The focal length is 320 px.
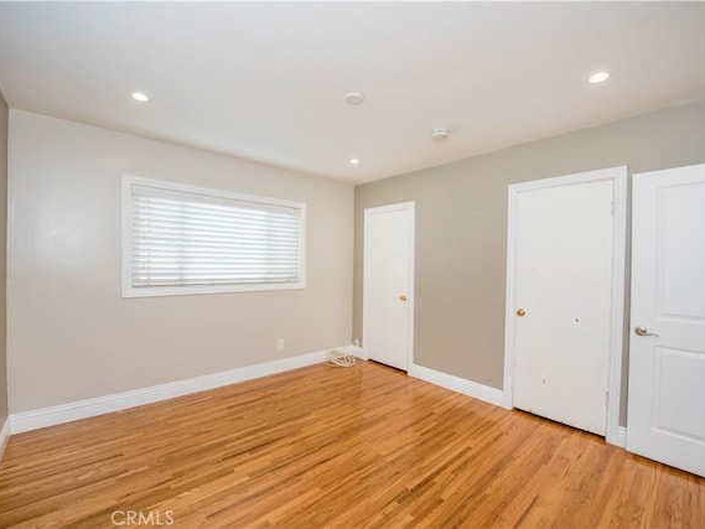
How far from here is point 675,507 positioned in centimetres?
188

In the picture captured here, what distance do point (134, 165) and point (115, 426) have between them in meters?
2.29

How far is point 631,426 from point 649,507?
68 centimetres

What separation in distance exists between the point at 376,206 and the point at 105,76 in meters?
3.12

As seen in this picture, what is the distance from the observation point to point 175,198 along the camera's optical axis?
10.8 feet

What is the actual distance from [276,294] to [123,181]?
6.39 ft

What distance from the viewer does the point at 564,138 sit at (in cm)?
281

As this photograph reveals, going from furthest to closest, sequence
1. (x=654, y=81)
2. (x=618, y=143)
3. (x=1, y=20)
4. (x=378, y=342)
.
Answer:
(x=378, y=342) > (x=618, y=143) > (x=654, y=81) > (x=1, y=20)

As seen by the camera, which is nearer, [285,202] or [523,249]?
[523,249]

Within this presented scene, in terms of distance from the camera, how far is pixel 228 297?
365 cm

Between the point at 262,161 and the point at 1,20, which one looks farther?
the point at 262,161

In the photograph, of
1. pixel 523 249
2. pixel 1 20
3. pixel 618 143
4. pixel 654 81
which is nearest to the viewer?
pixel 1 20

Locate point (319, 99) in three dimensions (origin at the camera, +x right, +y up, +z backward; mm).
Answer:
(-236, 1167, -2285)

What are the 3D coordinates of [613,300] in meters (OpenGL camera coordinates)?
(2.06, -0.28, -2.53)

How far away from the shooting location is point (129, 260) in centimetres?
300

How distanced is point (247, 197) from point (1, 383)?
2.54 metres

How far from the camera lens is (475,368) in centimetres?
339

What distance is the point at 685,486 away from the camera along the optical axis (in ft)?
6.75

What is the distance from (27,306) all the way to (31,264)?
1.10 feet

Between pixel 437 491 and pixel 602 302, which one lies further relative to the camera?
pixel 602 302

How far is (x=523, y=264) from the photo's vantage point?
121 inches

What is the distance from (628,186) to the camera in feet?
8.11

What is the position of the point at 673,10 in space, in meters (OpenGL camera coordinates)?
(1.45, 1.15, -1.46)
